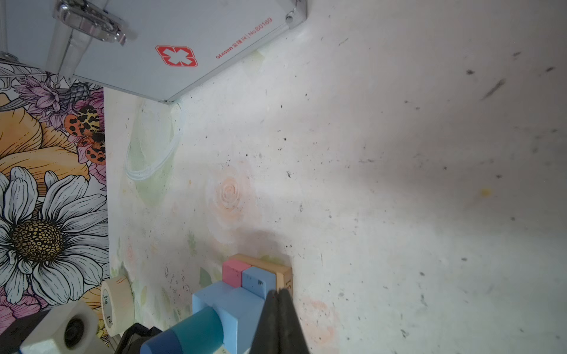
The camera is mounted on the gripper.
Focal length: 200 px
point-to-point distance the spot at <450, 85>–the beige tape roll at <118, 304> ... 62.3 cm
camera-to-beige tape roll at <118, 304> distance ... 43.3 cm
the spot at <446, 225> depth estimate ... 11.6 cm
the spot at <481, 234> depth value ... 10.7 cm
